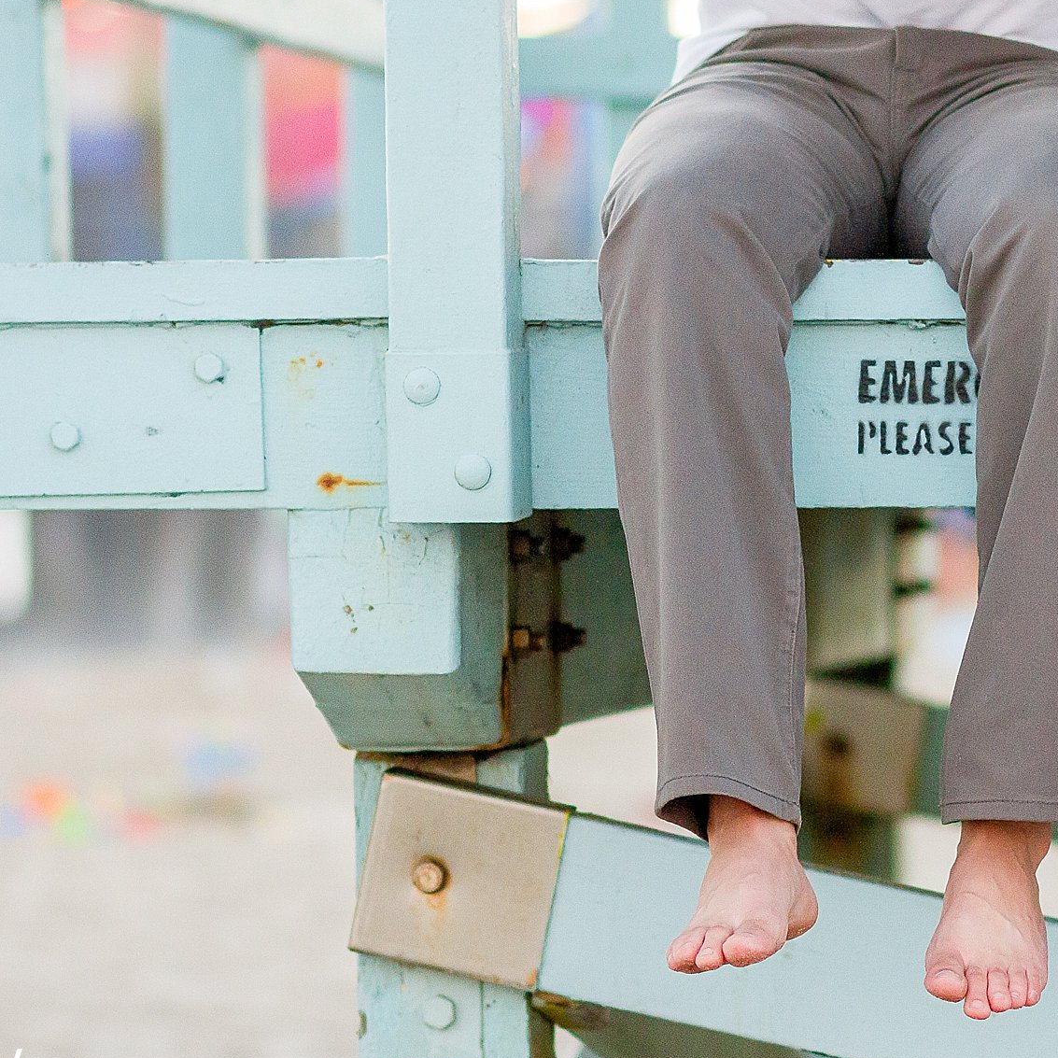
From the image, the width of the metal bracket plate at (459, 881) is estimated at 14 cm.
From the viewpoint of this photo, the gray trouser is 176 cm away.
